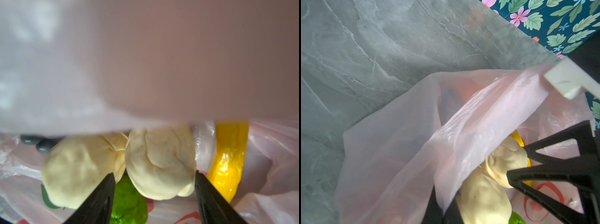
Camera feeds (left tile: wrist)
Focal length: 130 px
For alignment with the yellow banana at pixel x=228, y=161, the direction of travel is right.
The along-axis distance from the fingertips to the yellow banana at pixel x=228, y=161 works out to 0.7 inches.
